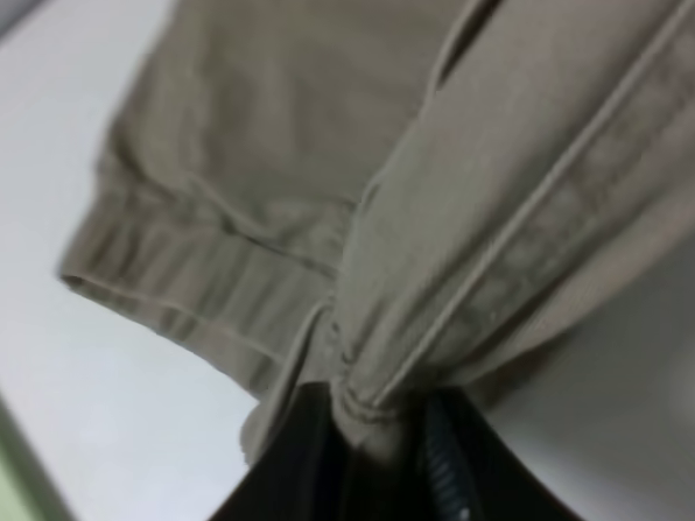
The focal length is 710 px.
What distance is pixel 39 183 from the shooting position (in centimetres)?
34.0

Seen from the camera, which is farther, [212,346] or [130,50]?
[130,50]

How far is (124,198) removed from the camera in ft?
1.018

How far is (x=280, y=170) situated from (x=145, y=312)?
0.081 metres

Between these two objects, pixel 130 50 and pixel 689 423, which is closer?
pixel 689 423

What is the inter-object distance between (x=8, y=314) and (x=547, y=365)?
0.756 feet

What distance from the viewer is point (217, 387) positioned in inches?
11.02

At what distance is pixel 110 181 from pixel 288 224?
95 mm

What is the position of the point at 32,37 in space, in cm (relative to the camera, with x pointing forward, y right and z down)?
(37.8, -16.7, -11.8)

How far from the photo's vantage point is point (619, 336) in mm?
250

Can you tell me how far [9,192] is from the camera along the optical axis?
1.122 ft

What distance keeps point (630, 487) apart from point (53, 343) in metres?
0.232

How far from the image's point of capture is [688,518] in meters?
0.225

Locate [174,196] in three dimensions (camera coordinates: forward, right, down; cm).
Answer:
(30.3, -7.4, -2.7)

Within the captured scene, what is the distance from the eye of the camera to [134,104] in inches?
12.89

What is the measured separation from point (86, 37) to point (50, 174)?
0.079m

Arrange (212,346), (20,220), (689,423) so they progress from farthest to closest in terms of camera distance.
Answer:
(20,220) → (212,346) → (689,423)

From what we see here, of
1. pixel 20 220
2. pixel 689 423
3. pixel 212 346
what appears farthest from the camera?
pixel 20 220

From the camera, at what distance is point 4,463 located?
0.921ft

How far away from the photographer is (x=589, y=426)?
0.242 metres

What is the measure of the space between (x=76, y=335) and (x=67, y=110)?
0.119 meters

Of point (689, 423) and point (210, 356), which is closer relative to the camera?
point (689, 423)

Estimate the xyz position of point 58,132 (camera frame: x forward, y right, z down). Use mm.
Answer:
(348, -141, -63)
